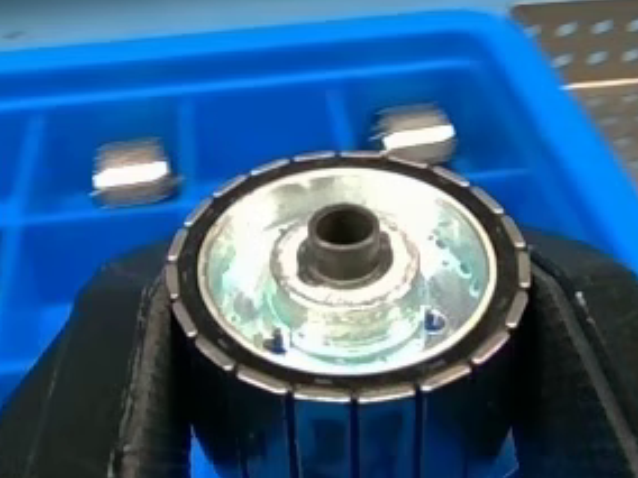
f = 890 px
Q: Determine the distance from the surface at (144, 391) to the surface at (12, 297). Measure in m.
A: 0.165
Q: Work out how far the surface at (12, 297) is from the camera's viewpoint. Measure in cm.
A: 22.3
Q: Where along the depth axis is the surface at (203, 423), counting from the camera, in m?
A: 0.084
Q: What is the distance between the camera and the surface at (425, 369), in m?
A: 0.076
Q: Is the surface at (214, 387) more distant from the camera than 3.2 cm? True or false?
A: True.
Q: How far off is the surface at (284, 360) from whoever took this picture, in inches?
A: 3.0
